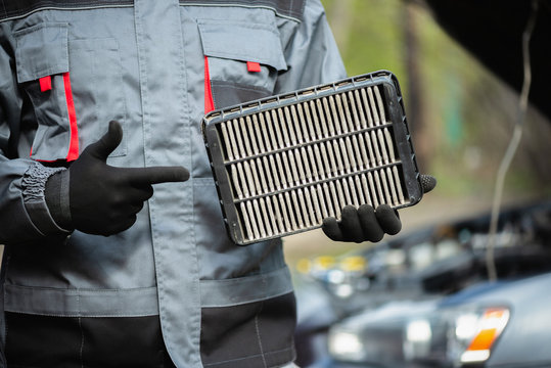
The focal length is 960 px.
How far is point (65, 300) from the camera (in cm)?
132.7
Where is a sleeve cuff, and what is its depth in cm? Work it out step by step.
Pixel: (39, 198)
Edge pixels: (37, 163), (50, 234)
Apparent size = sqrt((50 - 37)^2 + (234 - 163)^2) = 72 px
Actual size ≈ 9.8 cm
Distance = focal length * actual size / apparent size = 960 * 9.8 / 72 = 130.7 cm
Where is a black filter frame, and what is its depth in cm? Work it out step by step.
Pixel: (296, 99)
Edge pixels: (213, 171), (405, 120)
Apparent size = sqrt((405 - 213)^2 + (171 - 120)^2) = 199 px
Actual size ≈ 27.3 cm
Distance = focal length * actual size / apparent size = 960 * 27.3 / 199 = 131.7 cm
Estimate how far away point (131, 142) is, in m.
1.36
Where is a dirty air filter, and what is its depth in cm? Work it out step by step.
Pixel: (311, 156)
Edge pixels: (217, 181), (407, 130)
Apparent size = sqrt((407 - 217)^2 + (181 - 130)^2) = 197 px
Actual size ≈ 27.1 cm
Distance = focal length * actual size / apparent size = 960 * 27.1 / 197 = 132.1 cm
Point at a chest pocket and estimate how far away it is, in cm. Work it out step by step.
Pixel: (70, 89)
Edge pixels: (51, 23), (84, 147)
Apparent size = sqrt((84 - 51)^2 + (147 - 23)^2) = 128 px
Actual size ≈ 18.3 cm
Distance = focal length * actual size / apparent size = 960 * 18.3 / 128 = 137.2 cm
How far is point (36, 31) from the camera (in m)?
1.38
